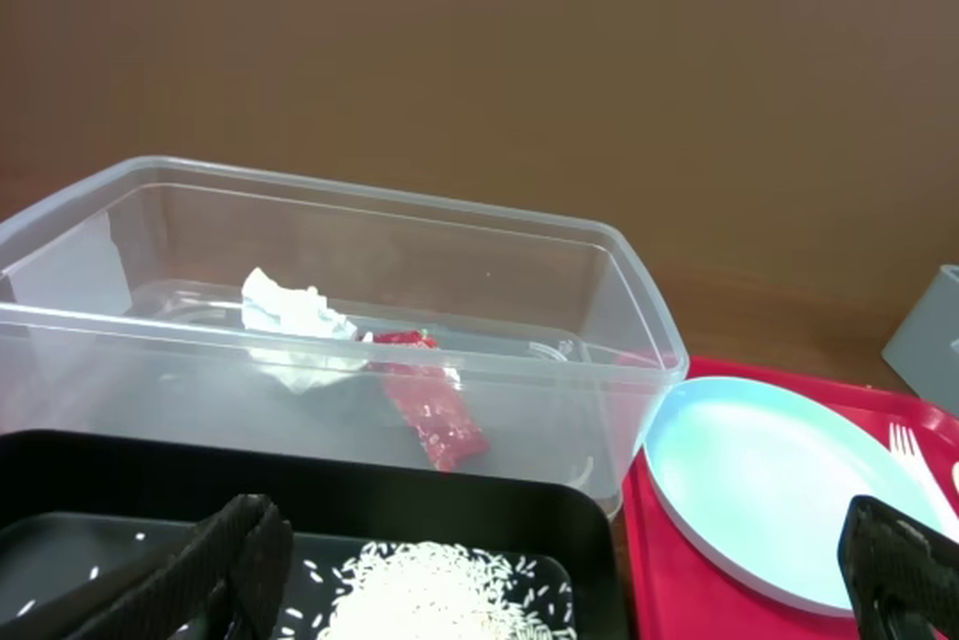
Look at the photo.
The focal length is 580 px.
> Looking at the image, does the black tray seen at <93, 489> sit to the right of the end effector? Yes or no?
no
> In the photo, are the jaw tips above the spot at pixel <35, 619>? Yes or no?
yes
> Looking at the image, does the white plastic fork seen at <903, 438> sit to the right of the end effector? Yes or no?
yes
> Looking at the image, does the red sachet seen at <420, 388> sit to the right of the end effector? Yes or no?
no
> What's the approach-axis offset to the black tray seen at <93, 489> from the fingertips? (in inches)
4.7 in
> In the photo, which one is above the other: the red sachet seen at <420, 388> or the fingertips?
the red sachet seen at <420, 388>
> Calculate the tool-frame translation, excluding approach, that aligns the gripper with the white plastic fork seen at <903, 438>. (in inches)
10.0 in to the right / 7.8 in down
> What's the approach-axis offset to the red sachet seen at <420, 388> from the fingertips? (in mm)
143 mm
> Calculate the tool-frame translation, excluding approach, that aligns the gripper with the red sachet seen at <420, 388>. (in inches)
2.5 in to the left / 2.6 in down
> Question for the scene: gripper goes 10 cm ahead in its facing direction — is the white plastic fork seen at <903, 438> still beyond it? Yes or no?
yes
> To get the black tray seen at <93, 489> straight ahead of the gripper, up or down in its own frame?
down
